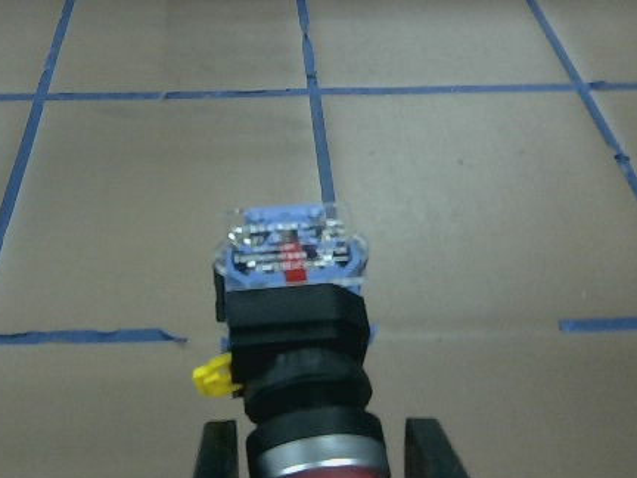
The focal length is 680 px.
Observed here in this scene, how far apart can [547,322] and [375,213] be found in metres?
0.139

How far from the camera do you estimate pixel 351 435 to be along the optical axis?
5.83 inches

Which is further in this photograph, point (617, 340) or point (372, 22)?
point (372, 22)

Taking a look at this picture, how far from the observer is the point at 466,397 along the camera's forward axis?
41.8cm

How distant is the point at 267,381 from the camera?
0.157 m

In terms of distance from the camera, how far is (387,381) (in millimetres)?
420

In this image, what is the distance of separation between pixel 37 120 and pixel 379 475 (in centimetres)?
49.9

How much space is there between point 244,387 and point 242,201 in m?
0.350

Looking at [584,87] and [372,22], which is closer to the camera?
[584,87]

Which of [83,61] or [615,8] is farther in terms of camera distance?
[615,8]

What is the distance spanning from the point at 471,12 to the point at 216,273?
1.994ft

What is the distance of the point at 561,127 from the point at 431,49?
0.146 m

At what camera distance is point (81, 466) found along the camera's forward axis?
1.217ft

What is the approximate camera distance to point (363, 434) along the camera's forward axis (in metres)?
0.150

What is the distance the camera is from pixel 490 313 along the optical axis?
1.507 ft

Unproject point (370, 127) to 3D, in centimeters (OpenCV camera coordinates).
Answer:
(4.4, -9.4, 57.4)

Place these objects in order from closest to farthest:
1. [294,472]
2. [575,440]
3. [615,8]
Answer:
1. [294,472]
2. [575,440]
3. [615,8]

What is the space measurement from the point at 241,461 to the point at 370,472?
201mm

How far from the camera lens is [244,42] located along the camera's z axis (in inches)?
25.41

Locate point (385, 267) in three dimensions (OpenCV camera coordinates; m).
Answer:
(0.046, 0.020, 0.477)

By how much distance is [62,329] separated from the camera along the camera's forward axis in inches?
16.75

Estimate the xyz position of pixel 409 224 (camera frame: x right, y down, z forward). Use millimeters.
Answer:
(66, -10, 505)

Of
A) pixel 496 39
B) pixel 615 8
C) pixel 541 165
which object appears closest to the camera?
pixel 541 165
